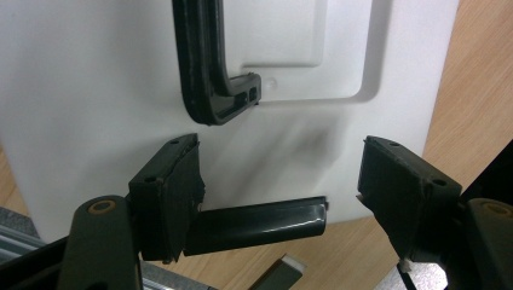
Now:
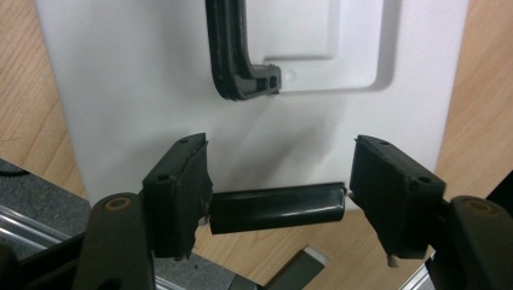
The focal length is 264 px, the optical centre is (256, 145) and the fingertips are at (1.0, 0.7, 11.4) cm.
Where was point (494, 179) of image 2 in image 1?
[465, 181]
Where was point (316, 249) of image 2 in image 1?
[294, 258]
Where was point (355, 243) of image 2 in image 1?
[333, 250]
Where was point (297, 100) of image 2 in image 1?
[278, 111]
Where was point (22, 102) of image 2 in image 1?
out of view
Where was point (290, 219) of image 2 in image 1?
[271, 235]
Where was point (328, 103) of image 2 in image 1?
[312, 113]
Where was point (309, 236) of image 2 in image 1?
[286, 245]
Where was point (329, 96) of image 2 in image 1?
[313, 106]
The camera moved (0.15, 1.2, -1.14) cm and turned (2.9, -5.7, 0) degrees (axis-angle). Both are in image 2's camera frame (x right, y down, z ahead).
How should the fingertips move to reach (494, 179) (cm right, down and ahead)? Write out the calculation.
Match in image 1: (465, 181)
Lens distortion: small
With the camera's turn undone = (465, 181) rotated by (-2.9, 5.7, 0) degrees = (514, 199)
Parallax in x = 514 - 494 = 20 px
Pixels from centre = 514 - 256 = 258 px
Depth = (focal length × move right - pixels from centre × move ahead) / parallax = (264 × 0.15 - 258 × (-1.14)) / 20 = (39.6 - (-294.12)) / 20 = 333.72 / 20 = 16.7 cm
Right of the camera ≈ 15.2 cm
Down from the camera ≈ 2.2 cm
From the fingertips = (right, down, depth) - fingertips = (15.2, 2.2, 16.7) - (1.0, 0.7, 11.4) = (14.2, 1.5, 5.3) cm
Between the fingers? no
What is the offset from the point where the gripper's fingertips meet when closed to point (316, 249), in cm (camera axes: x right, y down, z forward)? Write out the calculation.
Match in image 1: (294, 258)
Lens distortion: small
With the camera's turn undone = (294, 258) rotated by (-2.9, 5.7, 0) degrees = (323, 277)
Parallax in y = 277 - 249 = 28 px
Pixels from centre = 277 - 145 = 132 px
Depth = (focal length × move down - pixels from centre × move ahead) / parallax = (264 × 1.2 - 132 × (-1.14)) / 28 = (316.8 - (-150.48)) / 28 = 467.28 / 28 = 16.7 cm
Right of the camera = (x - centre x) × depth / focal length = (316 - 256) × 16.7 / 264 = 3.8 cm
Down from the camera = (y - centre y) × depth / focal length = (249 - 145) × 16.7 / 264 = 6.6 cm
From the fingertips = (right, down, depth) - fingertips = (3.8, 6.6, 16.7) - (1.0, 0.7, 11.4) = (2.8, 5.9, 5.3) cm
Between the fingers? no
